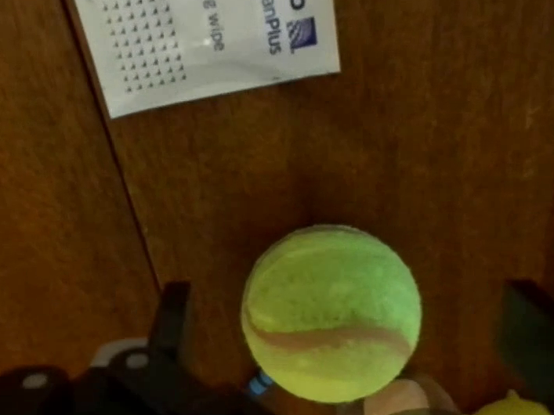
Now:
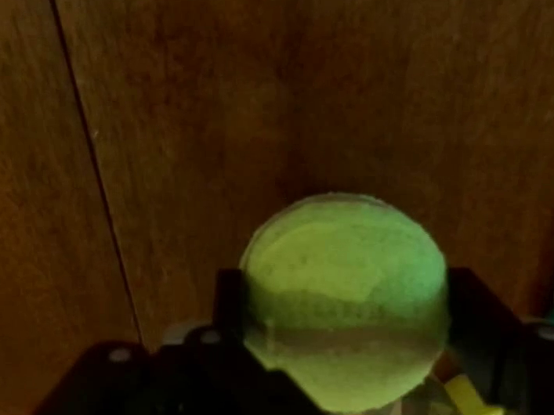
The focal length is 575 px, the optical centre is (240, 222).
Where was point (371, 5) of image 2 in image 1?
[359, 108]
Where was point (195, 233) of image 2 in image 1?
[234, 301]
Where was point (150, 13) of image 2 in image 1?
[183, 134]
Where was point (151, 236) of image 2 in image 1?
[197, 306]
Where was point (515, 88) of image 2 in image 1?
[492, 157]
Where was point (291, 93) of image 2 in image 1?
[303, 181]
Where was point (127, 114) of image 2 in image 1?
[170, 211]
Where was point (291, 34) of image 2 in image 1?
[297, 136]
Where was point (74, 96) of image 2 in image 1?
[128, 202]
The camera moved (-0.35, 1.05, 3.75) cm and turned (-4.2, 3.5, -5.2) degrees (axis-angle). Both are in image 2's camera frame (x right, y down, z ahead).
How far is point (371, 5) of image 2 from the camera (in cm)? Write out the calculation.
Match in image 1: (359, 108)
Lens distortion: small
Corrected for the turn = (359, 108) rotated by (4.2, -3.5, 5.2) degrees = (336, 75)
Parallax in y = 75 - 5 = 70 px
Pixels from centre = 75 - 222 = -147 px
Depth = (focal length * move down - pixels from centre * move ahead) / parallax = (575 * 1.05 - (-147) * 3.75) / 70 = (603.75 - (-551.25)) / 70 = 1155 / 70 = 16.5 cm
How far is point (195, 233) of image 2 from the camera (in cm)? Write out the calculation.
Match in image 1: (234, 301)
Lens distortion: small
Corrected for the turn = (234, 301) rotated by (4.2, -3.5, 5.2) degrees = (194, 256)
Parallax in y = 256 - 233 = 23 px
Pixels from centre = 256 - 222 = 34 px
Depth = (focal length * move down - pixels from centre * move ahead) / parallax = (575 * 1.05 - 34 * 3.75) / 23 = (603.75 - 127.5) / 23 = 476.25 / 23 = 20.7 cm
